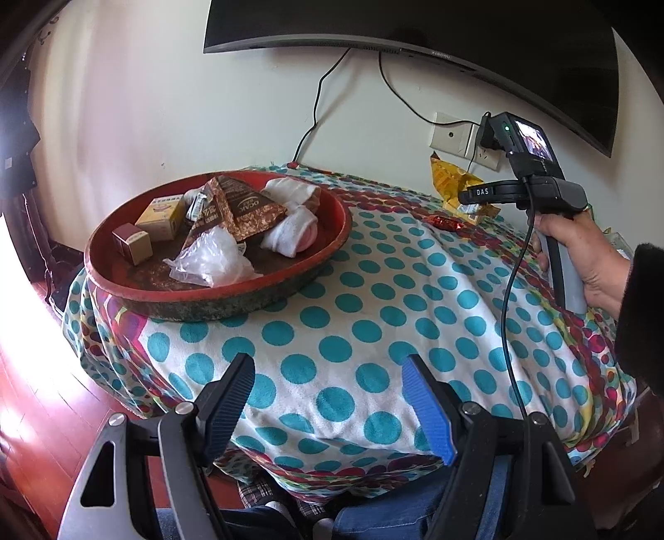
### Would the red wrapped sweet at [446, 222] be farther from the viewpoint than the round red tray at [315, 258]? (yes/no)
yes

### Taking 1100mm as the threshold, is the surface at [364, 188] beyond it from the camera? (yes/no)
no

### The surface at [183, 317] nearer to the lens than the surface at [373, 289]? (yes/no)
yes

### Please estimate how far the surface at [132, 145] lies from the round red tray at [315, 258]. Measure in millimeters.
~880mm

